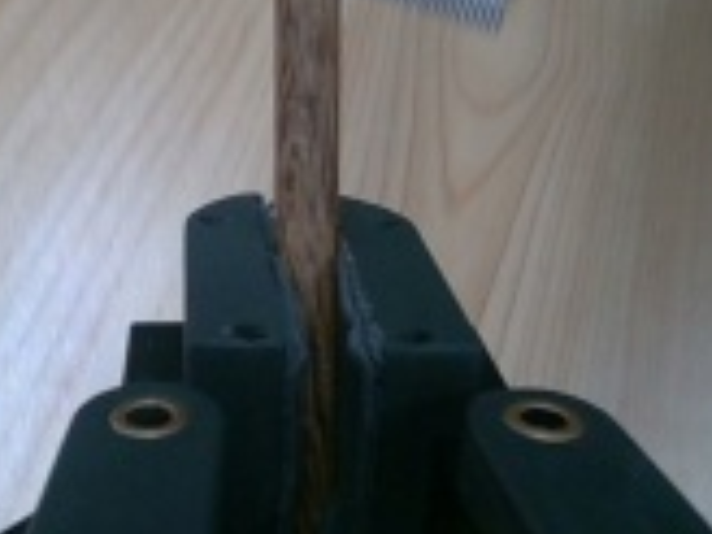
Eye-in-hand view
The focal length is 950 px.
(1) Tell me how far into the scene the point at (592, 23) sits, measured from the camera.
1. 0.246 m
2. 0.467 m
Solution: 1
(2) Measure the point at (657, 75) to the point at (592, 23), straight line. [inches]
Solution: 0.8 in
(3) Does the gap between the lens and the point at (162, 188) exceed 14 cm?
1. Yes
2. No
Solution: 1
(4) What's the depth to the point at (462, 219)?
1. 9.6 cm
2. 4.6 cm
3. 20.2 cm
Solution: 3
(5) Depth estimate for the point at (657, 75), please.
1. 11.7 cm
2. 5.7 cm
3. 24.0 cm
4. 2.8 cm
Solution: 3
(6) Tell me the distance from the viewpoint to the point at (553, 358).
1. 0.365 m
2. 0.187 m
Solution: 2
